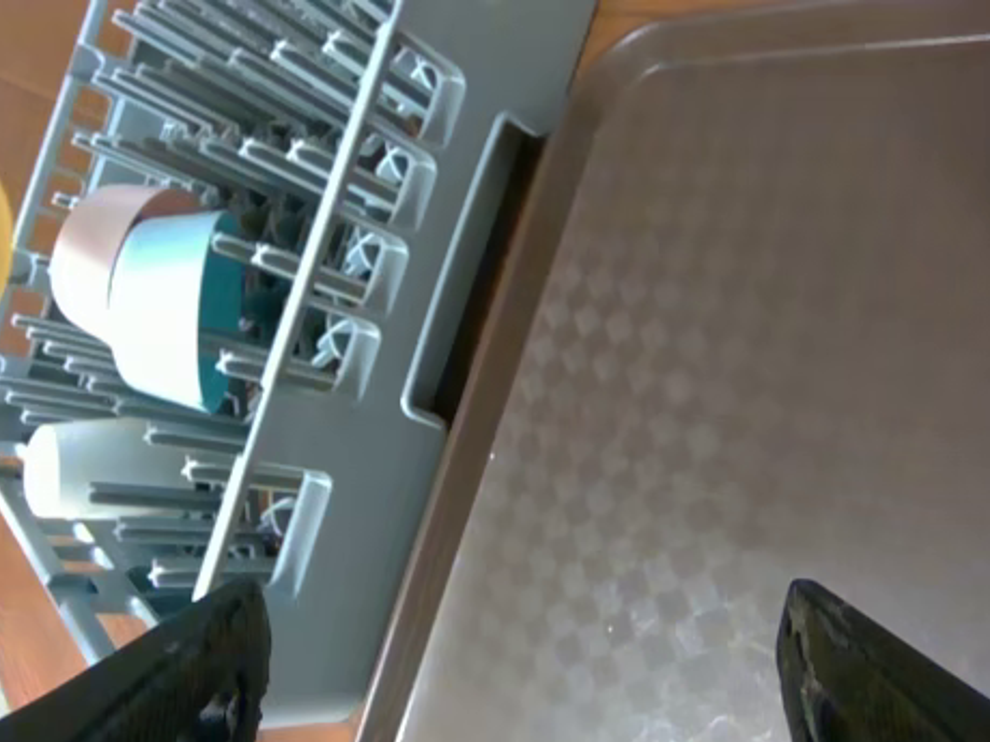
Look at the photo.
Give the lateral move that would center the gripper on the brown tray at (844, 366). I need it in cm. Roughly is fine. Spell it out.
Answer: right: eleven centimetres
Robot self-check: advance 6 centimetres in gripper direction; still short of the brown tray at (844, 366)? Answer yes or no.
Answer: yes
